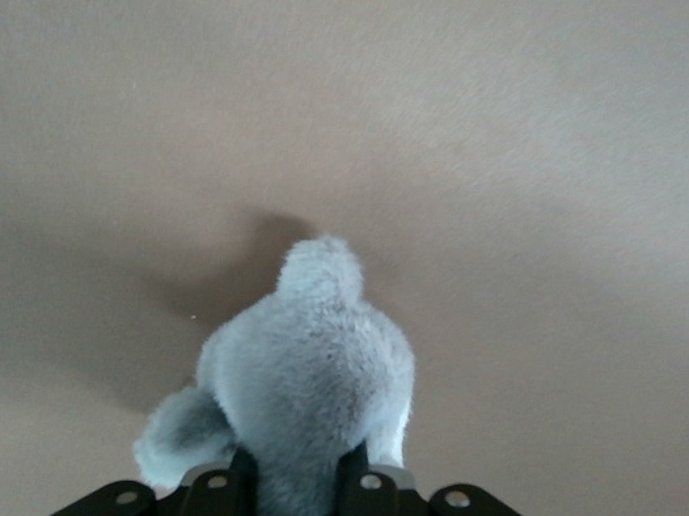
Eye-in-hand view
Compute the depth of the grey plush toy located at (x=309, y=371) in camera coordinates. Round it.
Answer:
About 0.13 m from the camera.
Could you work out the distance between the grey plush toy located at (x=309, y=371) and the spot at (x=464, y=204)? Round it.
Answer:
Approximately 0.09 m.
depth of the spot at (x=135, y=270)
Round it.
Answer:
It's roughly 0.17 m from the lens.
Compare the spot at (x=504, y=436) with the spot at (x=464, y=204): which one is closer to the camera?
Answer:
Pretty sure it's the spot at (x=464, y=204).
